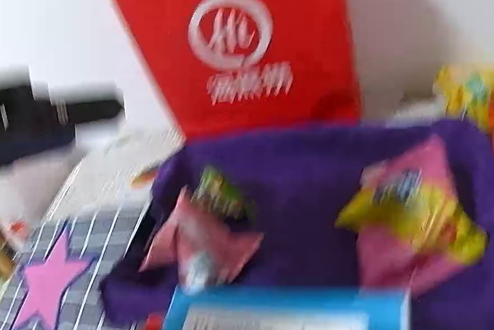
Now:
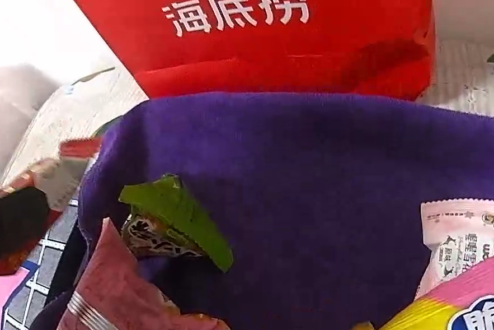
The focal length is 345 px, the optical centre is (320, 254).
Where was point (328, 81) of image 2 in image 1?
[303, 120]
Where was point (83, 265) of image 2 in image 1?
[155, 228]
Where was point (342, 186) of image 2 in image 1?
[317, 170]
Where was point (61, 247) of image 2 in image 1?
[124, 234]
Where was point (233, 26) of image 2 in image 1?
[249, 92]
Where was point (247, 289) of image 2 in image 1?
[269, 224]
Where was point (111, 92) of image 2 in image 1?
[142, 149]
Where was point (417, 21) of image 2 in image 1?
[346, 78]
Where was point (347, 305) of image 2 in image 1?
[328, 220]
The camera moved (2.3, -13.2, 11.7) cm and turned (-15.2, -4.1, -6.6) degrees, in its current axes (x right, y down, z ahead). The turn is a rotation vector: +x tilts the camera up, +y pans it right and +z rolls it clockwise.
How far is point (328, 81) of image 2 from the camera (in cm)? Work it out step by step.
Same point in image 1: (303, 120)
Lens distortion: too large to triangulate
Depth ~ 19.8 cm
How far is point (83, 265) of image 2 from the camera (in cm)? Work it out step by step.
Same point in image 1: (155, 228)
Lens distortion: too large to triangulate
Depth ~ 18.6 cm
